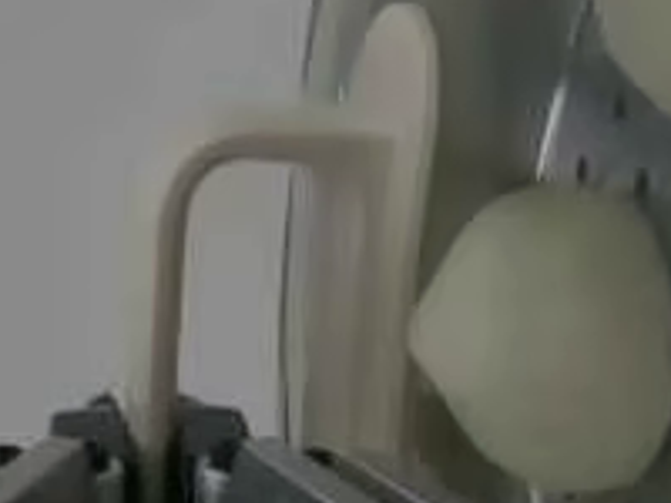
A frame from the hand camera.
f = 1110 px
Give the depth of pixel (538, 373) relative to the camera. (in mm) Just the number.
266

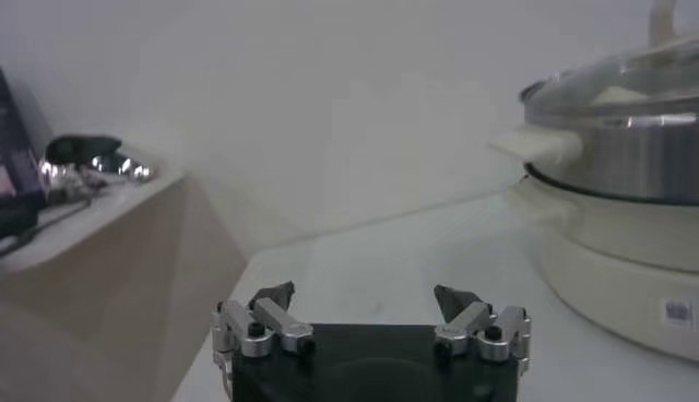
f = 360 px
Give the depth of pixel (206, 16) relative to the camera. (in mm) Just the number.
603

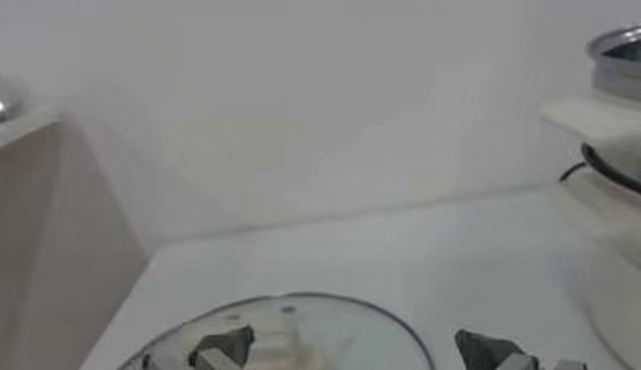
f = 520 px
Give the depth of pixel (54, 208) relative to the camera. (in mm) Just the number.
729

